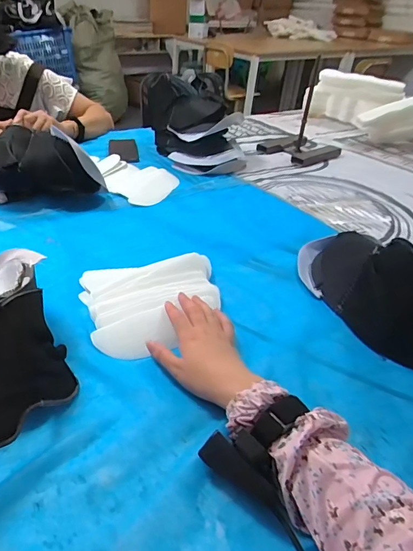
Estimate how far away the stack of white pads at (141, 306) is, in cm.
56.5
